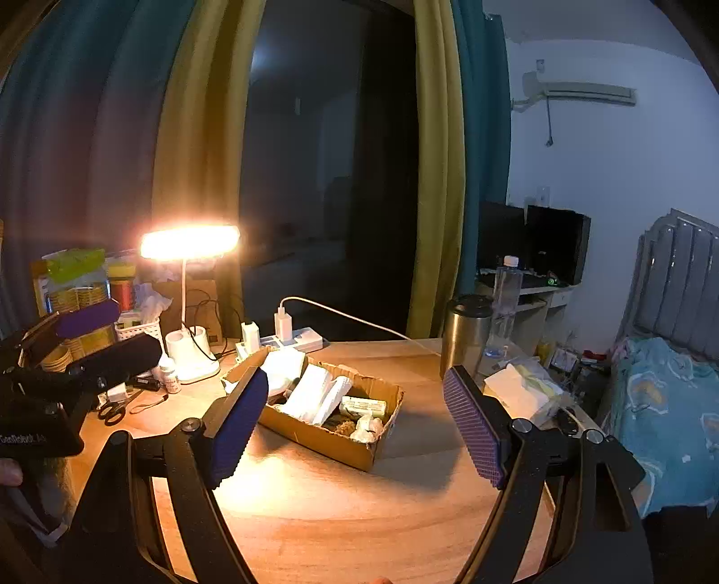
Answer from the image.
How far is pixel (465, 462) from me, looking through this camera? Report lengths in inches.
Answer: The camera is 12.2 inches from pixel (465, 462).
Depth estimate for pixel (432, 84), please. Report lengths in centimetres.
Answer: Around 80.4 centimetres.
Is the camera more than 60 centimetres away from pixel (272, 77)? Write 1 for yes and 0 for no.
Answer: 1
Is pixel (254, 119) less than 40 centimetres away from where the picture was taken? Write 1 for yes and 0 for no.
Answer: 0
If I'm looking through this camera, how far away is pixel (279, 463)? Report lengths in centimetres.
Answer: Pixel (279, 463) sits about 31.0 centimetres away.
